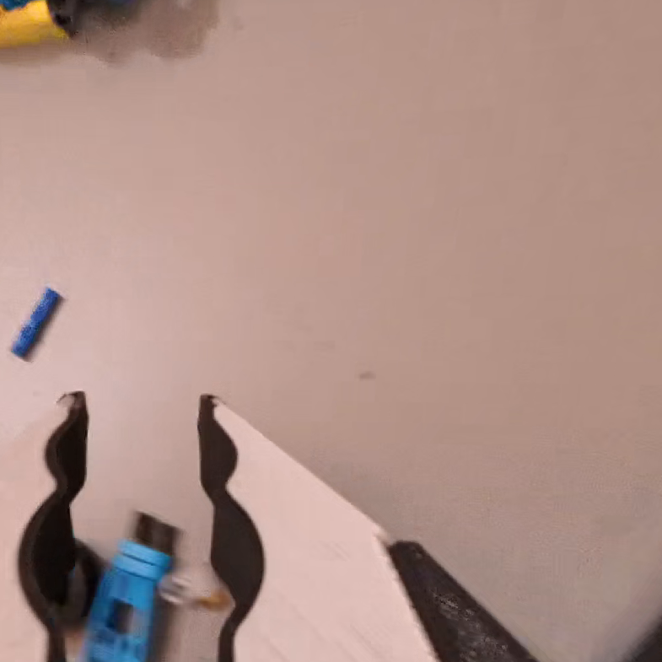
closest between the spot at [556, 448] and the spot at [508, 17]: The spot at [556, 448]
closest between the spot at [180, 186] and the spot at [613, 651]: The spot at [613, 651]
camera-to-spot at [350, 10] distance: 0.238 metres
range the spot at [180, 186] to the spot at [613, 651]: 0.177 metres
3D distance between the spot at [508, 17] and the spot at [350, 10]: 0.045 metres
